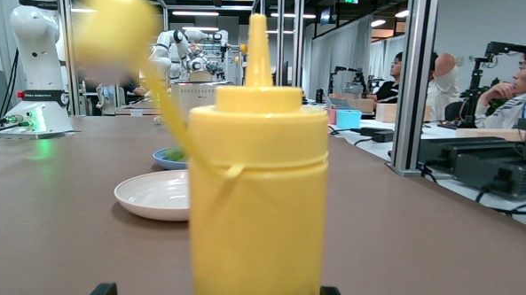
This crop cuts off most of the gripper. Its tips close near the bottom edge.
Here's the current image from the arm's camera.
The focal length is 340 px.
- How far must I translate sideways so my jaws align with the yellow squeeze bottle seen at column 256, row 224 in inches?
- Approximately 0.6 inches right.
